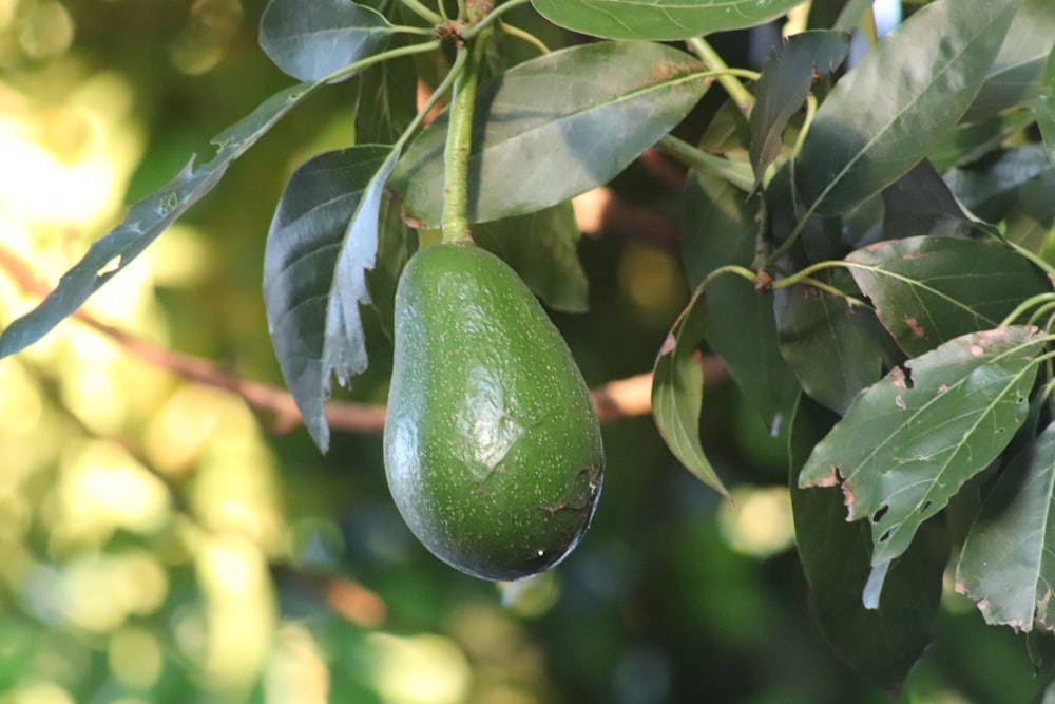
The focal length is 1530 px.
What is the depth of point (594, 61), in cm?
55.2
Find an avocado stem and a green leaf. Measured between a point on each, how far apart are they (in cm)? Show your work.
Avocado stem: at (461, 143), depth ≈ 53.0 cm
Green leaf: at (554, 128), depth ≈ 54.6 cm
Difference across the image ≈ 3.3 cm
Depth difference = 54.6 - 53.0 = 1.6 cm
Straight-line distance = √(difference across the image² + depth difference²) = √(3.3² + 1.6²) = 3.7 cm
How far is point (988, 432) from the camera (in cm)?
49.3
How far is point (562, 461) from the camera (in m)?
0.485
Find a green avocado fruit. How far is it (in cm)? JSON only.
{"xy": [488, 418], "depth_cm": 48.3}
